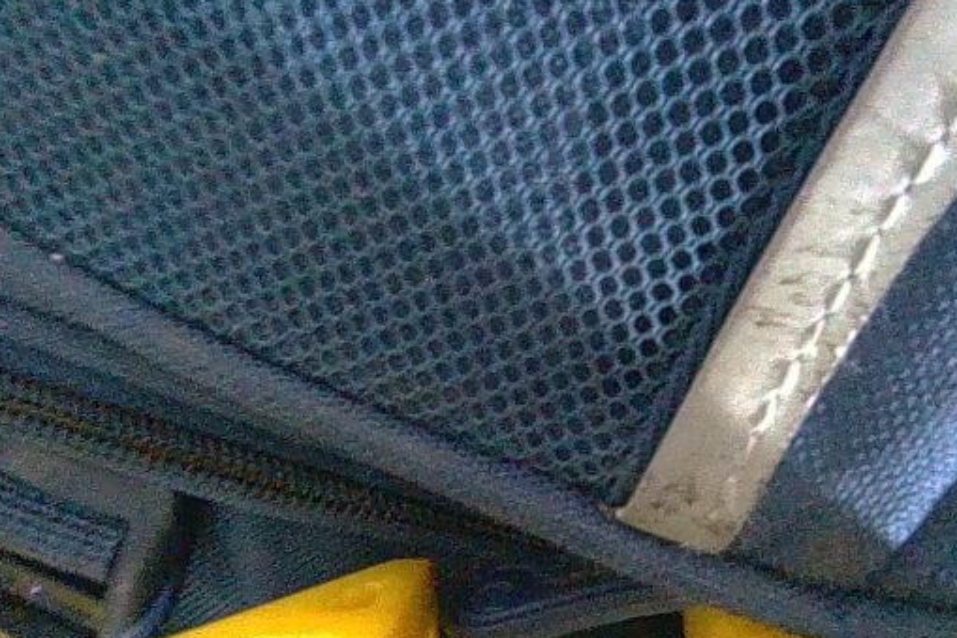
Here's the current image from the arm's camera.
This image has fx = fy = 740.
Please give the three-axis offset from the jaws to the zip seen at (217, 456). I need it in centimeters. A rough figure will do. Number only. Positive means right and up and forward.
[-4, 2, 0]
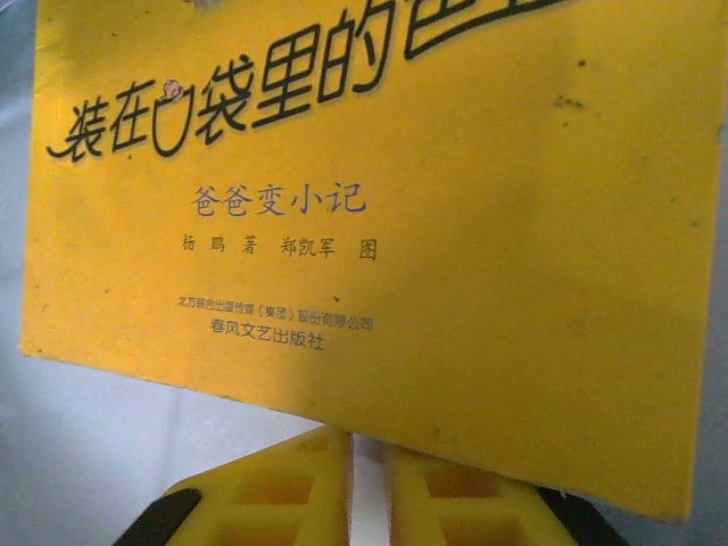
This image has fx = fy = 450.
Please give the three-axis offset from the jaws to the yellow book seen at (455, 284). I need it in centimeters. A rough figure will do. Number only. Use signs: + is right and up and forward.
[1, 4, -1]
